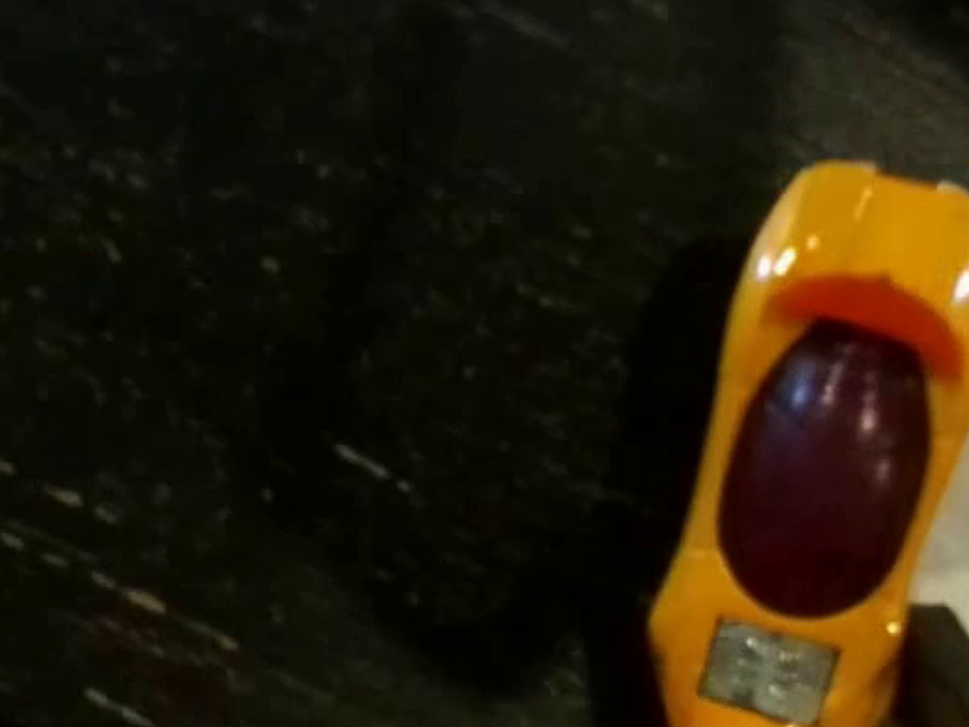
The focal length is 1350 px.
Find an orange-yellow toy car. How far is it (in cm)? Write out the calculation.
Location: (868, 323)
Endpoints: (707, 437), (934, 510)
Size in pixels = sqrt((934 - 707)^2 + (510 - 437)^2) = 238 px
Physical size ≈ 2.6 cm
Depth = focal length * physical size / size in pixels = 1350 * 2.6 / 238 = 14.7 cm
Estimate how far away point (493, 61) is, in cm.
17.0
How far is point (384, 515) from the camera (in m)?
0.18
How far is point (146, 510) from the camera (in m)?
0.18
